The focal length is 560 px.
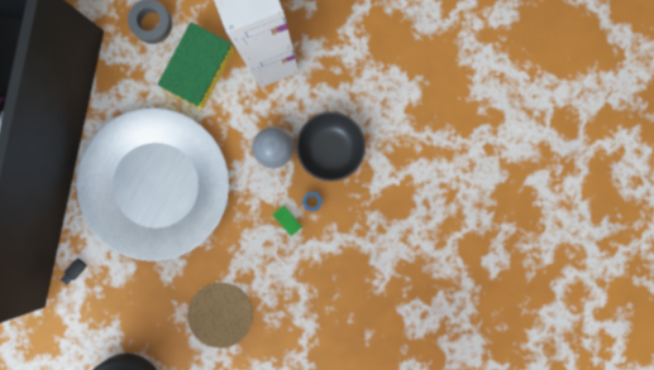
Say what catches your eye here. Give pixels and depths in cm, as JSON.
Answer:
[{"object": "block", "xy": [287, 220], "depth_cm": 77.0}, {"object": "bowl", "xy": [330, 147], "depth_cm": 78.1}, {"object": "ball", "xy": [272, 147], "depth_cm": 72.9}]

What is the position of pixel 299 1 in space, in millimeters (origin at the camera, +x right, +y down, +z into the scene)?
(-39, -255, 794)

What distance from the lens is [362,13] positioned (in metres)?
0.79

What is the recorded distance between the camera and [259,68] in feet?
2.29

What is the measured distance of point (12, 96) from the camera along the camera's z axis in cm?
62.0

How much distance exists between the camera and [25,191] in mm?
674

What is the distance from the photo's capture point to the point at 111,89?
31.17 inches

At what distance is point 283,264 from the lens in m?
0.78

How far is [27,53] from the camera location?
62.4 cm

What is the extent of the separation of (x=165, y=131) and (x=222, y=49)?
0.14m

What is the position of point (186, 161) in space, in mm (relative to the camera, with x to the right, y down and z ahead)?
(-196, -33, 782)

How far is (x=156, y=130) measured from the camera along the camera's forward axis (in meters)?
0.78
